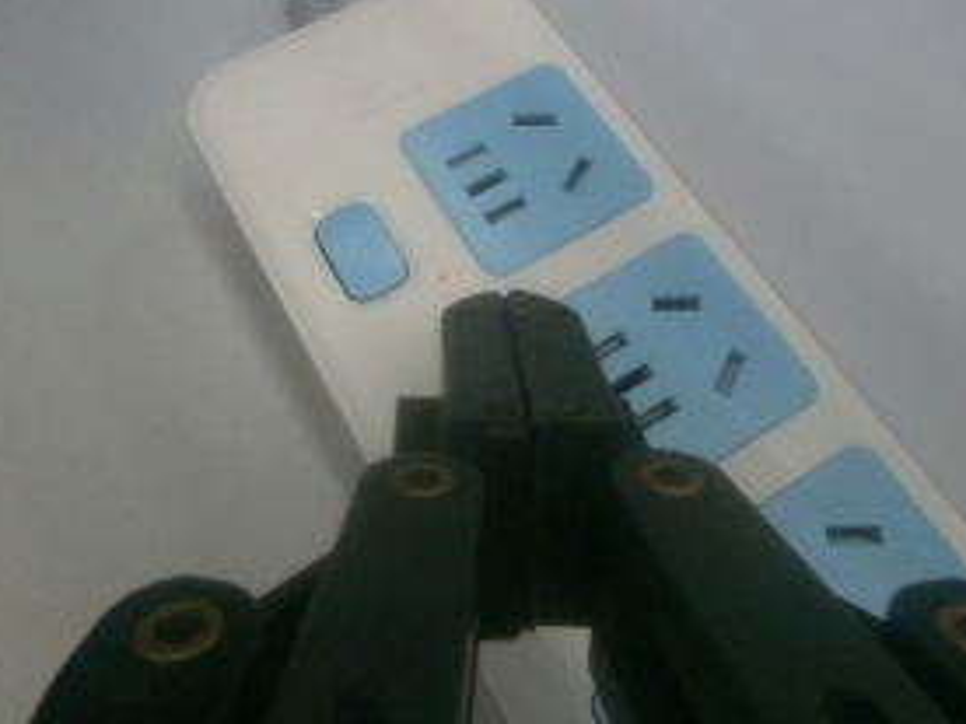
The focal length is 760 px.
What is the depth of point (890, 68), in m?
0.18
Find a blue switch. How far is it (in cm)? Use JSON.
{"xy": [365, 253], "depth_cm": 12.8}
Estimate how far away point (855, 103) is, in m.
0.17
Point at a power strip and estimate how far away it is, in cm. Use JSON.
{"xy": [537, 253], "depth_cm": 12.7}
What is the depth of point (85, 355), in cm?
15.4
